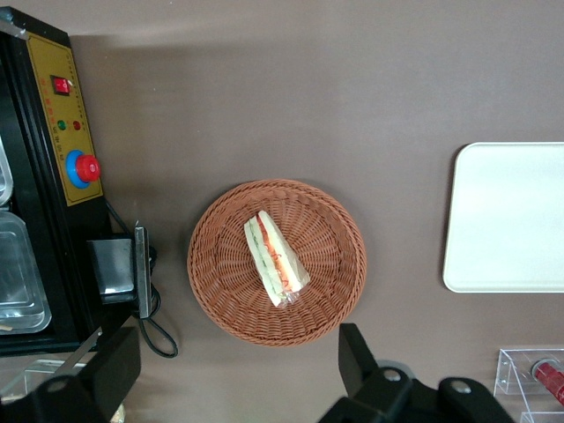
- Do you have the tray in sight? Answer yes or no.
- yes
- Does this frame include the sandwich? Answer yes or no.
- yes
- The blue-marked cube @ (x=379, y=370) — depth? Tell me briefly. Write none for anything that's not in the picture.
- none
